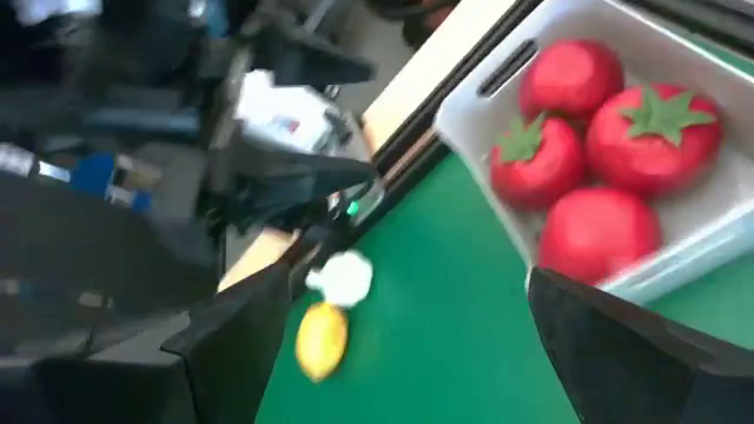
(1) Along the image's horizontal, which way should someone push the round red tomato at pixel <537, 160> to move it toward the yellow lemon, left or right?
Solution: Left.
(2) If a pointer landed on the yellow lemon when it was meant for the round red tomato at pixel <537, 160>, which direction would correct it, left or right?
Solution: Right.
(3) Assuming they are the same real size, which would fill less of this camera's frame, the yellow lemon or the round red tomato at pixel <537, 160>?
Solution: The yellow lemon.
